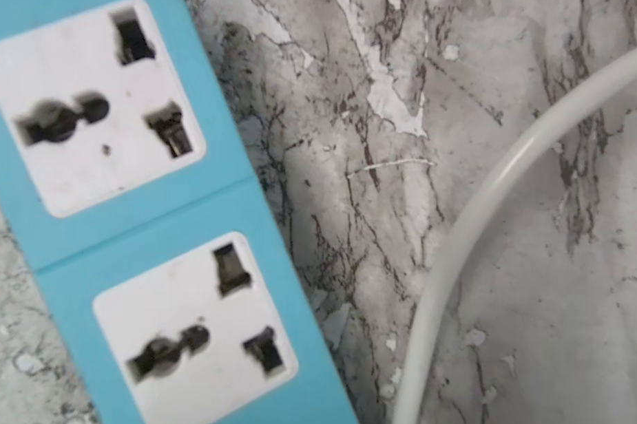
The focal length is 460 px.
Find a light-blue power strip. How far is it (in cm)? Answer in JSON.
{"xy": [139, 232], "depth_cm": 9.3}
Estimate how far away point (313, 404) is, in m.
0.101
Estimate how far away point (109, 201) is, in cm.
9.2
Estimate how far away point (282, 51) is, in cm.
13.6
